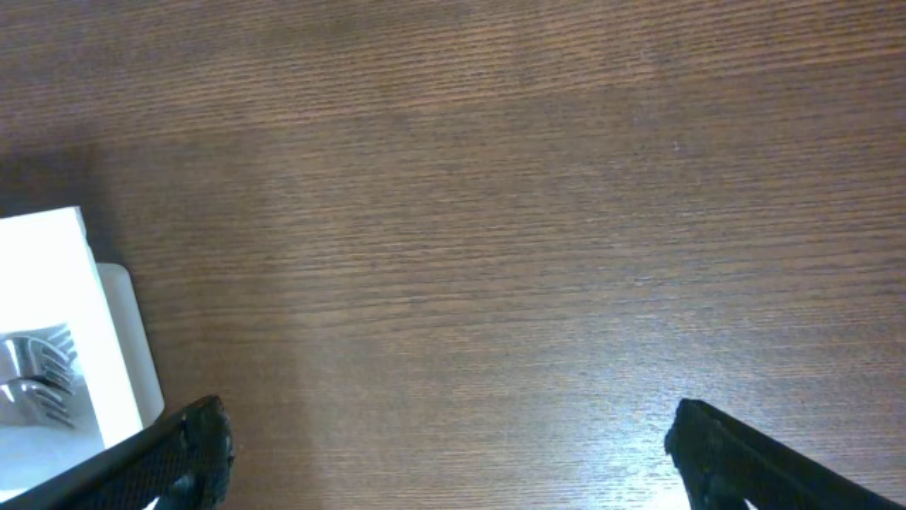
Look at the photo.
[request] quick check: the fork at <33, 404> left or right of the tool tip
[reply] left
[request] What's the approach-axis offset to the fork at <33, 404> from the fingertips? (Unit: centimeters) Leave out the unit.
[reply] 10.7
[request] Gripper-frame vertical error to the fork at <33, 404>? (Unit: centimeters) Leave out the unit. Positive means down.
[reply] 9.6
